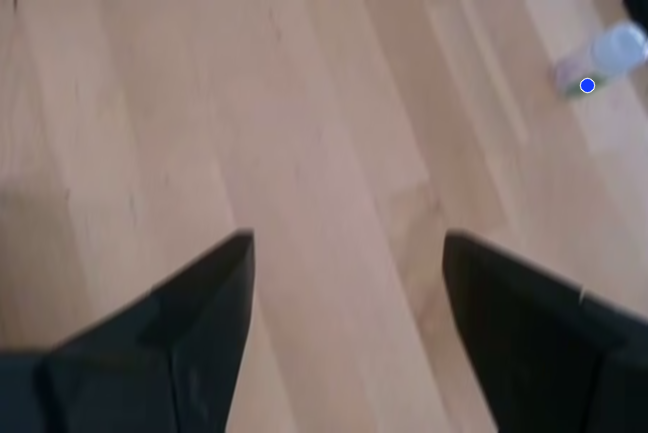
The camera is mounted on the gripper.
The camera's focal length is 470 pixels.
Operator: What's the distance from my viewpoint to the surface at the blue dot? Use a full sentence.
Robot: Along the camera's viewing axis, the surface at the blue dot is 35.1 centimetres out.
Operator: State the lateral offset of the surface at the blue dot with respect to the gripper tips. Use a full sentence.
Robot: Taken left-right from the claw, the surface at the blue dot is located 20.4 centimetres right.
